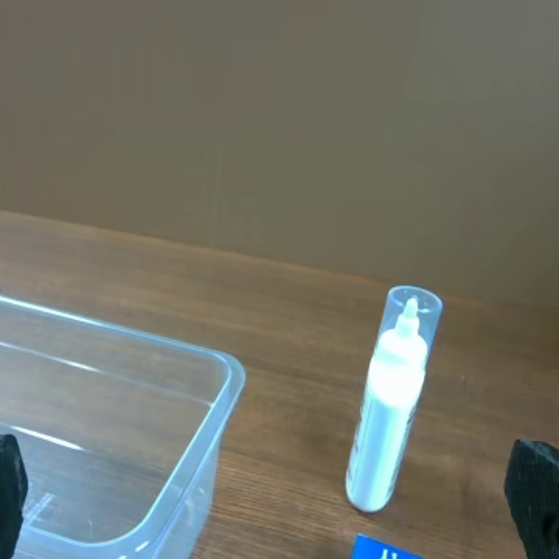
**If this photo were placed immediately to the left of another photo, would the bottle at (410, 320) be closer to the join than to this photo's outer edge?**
yes

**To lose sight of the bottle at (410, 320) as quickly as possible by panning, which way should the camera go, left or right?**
left

